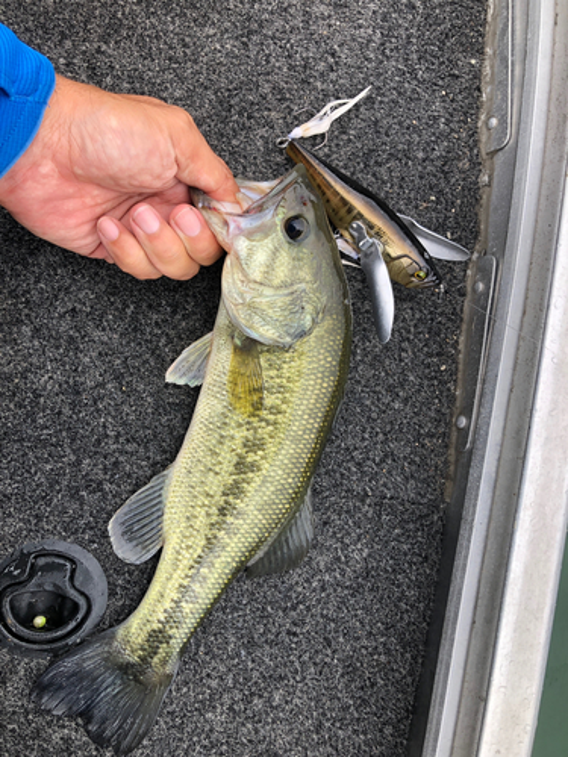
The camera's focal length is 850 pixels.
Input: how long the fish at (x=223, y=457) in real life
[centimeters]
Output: about 33.0 centimeters
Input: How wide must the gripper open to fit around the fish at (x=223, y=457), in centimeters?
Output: about 7.5 centimeters
